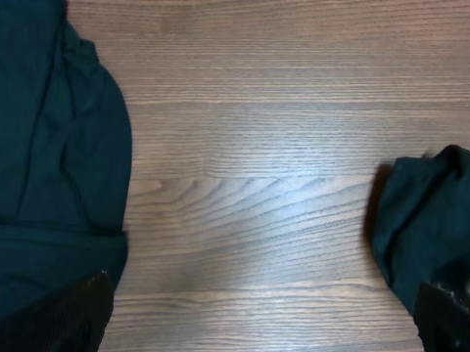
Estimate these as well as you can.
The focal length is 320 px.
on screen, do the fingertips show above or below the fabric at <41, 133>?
below
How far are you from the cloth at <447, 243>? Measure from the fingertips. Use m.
0.302
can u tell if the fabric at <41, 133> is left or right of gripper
left
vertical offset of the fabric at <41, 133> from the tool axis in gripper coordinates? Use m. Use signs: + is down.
0.027
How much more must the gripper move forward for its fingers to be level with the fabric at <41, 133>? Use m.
0.229
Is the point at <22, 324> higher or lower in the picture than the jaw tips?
lower
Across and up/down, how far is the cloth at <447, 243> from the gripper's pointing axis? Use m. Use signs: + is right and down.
(0.189, 0.134)
